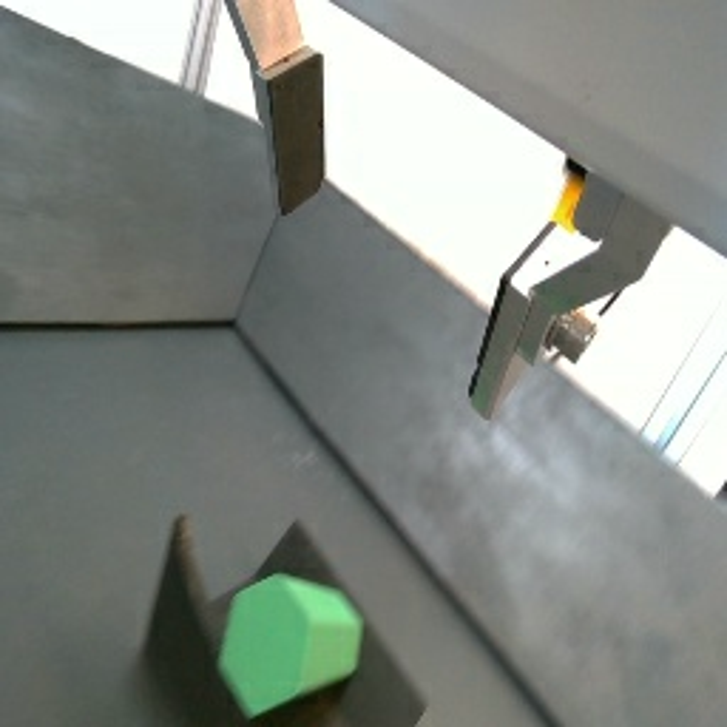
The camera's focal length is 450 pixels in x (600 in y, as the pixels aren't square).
Query: What's the depth to the spot at pixel (404, 452)? Round it. Write numbers in words.
Result: forty-three centimetres
Query: How much farther off is the spot at pixel (123, 245) than the spot at pixel (248, 481)? Round it. Write numbers in words.
Result: seven centimetres
Query: Is the spot at pixel (29, 504) farther from the camera than the spot at pixel (606, 617)?
Result: no
Query: Quick one: the spot at pixel (254, 183) nearer the lens than the spot at pixel (487, 538)?
Result: no
